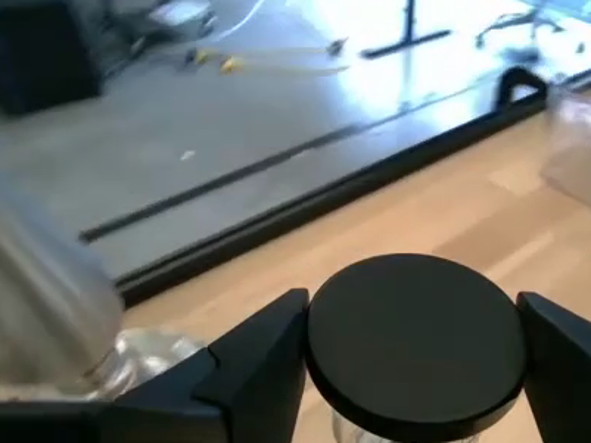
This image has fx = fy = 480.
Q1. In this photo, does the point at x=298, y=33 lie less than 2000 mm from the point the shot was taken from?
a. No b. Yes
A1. a.

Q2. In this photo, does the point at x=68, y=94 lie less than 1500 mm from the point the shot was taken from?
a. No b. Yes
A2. a.

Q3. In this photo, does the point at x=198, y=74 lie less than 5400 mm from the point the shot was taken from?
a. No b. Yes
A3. b.

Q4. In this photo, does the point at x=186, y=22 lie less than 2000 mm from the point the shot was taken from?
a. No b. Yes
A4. a.

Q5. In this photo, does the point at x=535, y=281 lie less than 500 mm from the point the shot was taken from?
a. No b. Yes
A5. b.

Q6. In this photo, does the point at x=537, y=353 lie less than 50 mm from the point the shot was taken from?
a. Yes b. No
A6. b.

